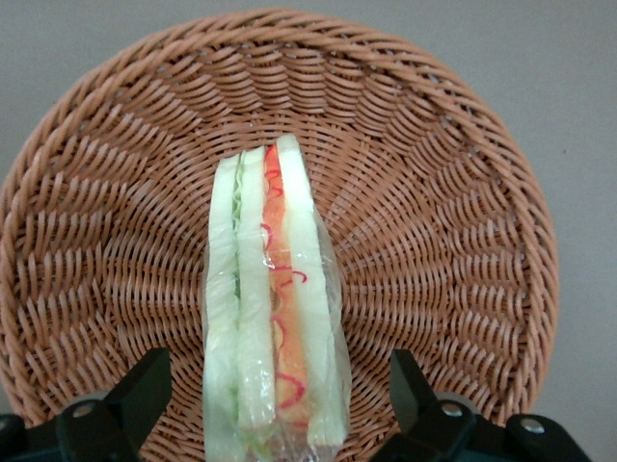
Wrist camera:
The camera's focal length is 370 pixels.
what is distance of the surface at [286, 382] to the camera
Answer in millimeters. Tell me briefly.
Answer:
Around 123 mm.
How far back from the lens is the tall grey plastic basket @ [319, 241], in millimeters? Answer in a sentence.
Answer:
I don't see a tall grey plastic basket.
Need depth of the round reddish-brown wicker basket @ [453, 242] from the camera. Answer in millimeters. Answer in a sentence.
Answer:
Its depth is about 227 mm.
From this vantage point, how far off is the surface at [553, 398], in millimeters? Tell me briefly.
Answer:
Depth: 262 mm.
